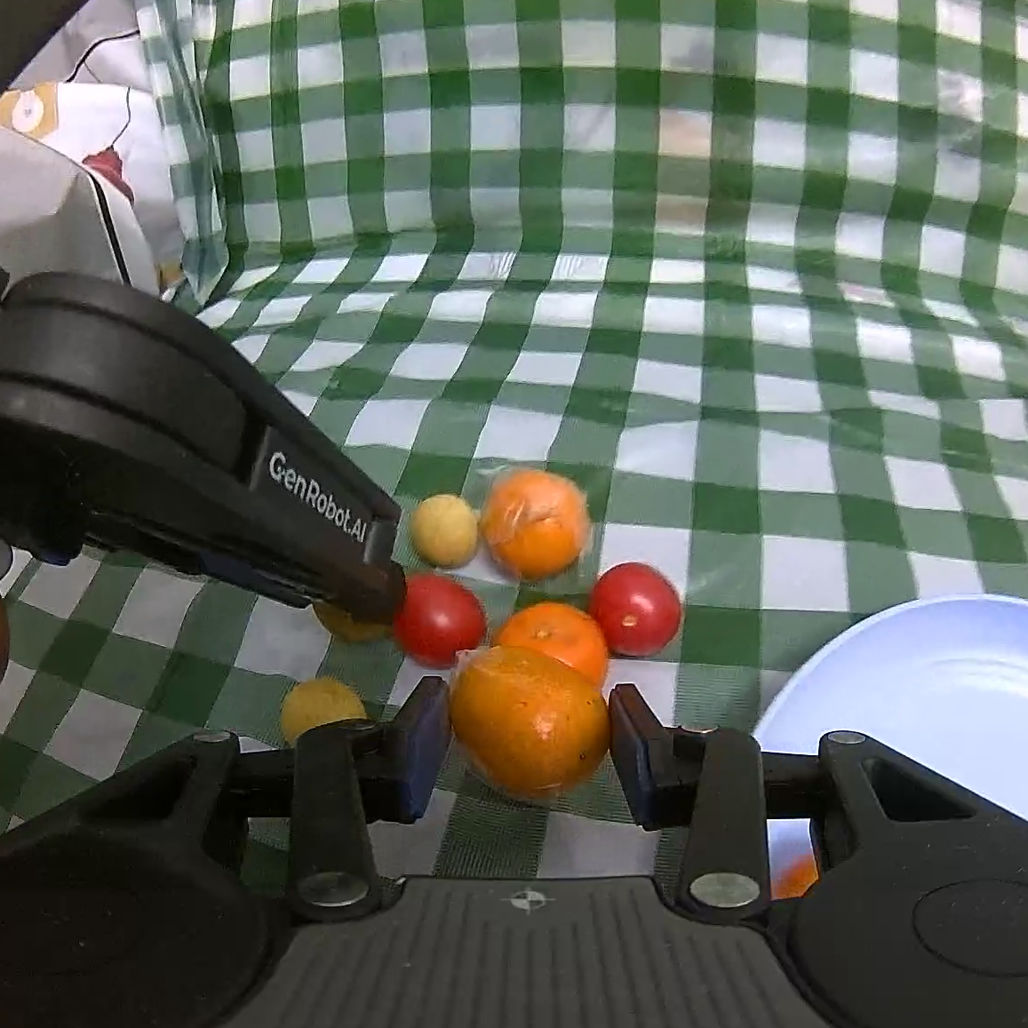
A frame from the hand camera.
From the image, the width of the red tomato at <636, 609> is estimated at 2.7 cm.
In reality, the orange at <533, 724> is 3.4 cm wide.
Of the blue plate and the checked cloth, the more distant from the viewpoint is the checked cloth.
